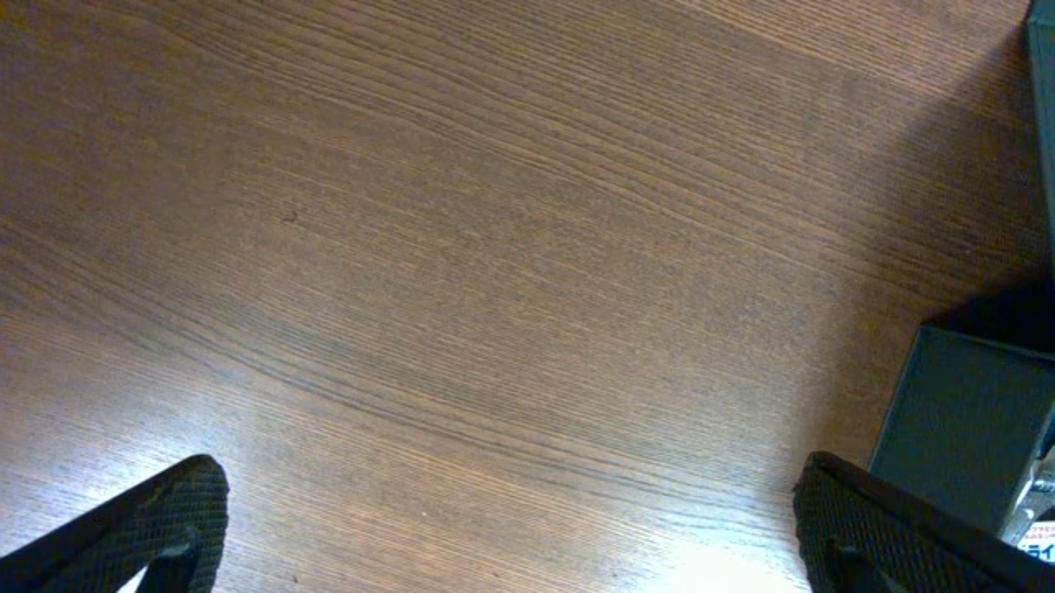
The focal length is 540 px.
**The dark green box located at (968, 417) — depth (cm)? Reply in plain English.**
I'd say 25.8cm.

